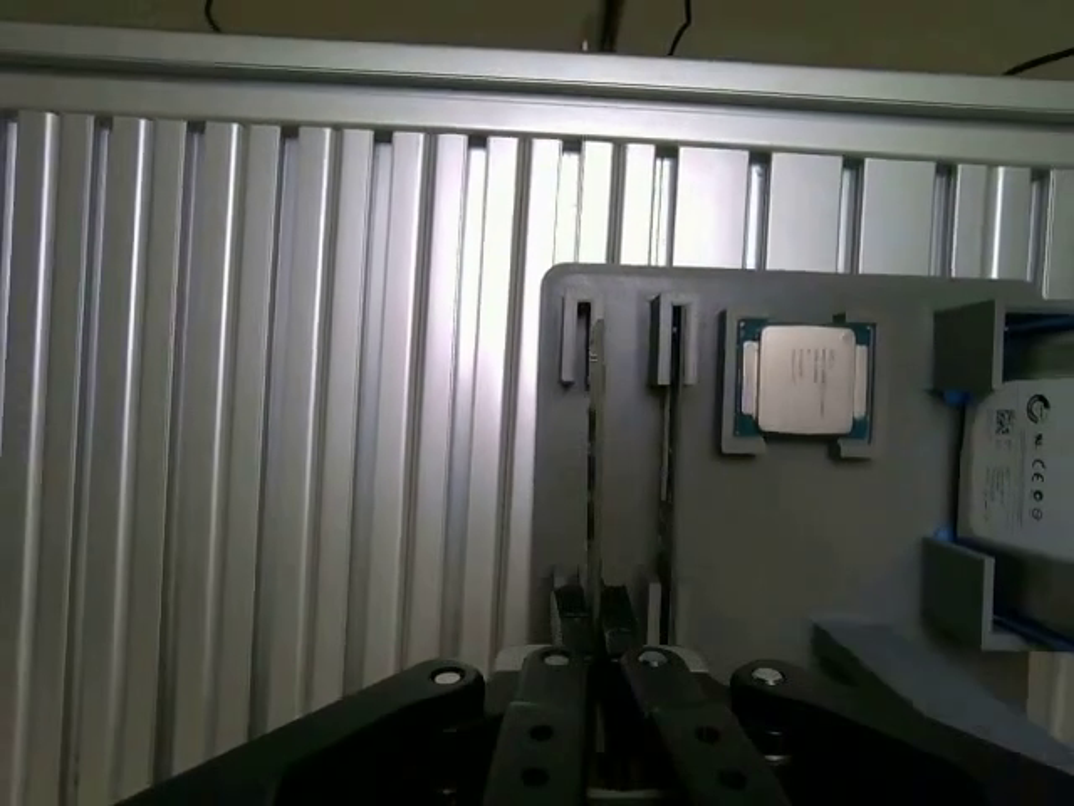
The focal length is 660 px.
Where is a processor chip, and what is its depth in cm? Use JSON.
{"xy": [802, 380], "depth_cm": 25.6}
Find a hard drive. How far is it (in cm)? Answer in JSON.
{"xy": [1022, 472], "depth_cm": 22.9}
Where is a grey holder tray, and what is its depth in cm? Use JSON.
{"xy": [754, 539], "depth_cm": 26.9}
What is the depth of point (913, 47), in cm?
37.5
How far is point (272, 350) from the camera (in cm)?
28.1
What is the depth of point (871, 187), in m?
0.276
